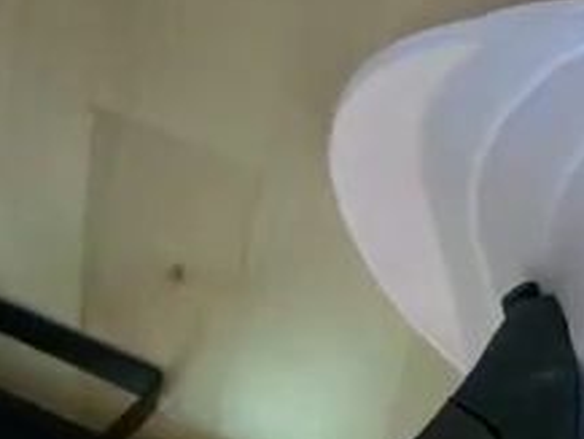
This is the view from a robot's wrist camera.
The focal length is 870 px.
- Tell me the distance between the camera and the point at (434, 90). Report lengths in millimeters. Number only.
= 165
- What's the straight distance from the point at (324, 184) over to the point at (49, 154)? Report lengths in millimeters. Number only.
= 77
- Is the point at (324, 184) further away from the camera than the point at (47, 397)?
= Nope.
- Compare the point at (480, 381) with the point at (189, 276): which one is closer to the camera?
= point at (480, 381)
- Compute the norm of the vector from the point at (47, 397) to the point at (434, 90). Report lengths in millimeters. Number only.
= 172
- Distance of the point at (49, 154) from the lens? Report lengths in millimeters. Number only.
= 240
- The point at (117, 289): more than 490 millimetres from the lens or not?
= Nope.
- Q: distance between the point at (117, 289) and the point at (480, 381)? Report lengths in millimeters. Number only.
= 185
